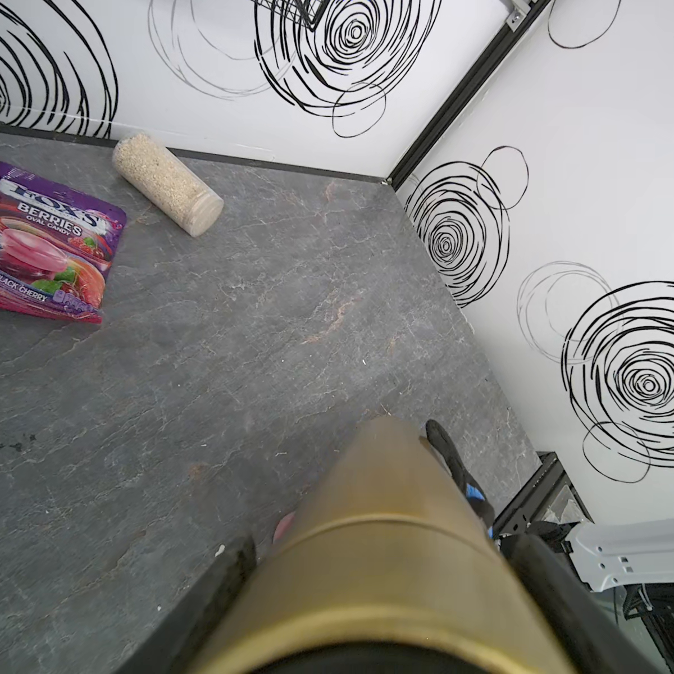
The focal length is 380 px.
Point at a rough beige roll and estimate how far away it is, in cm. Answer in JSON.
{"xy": [144, 160], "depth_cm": 48.0}
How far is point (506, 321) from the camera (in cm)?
86.5
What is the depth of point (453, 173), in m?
0.89
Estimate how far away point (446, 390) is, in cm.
72.4
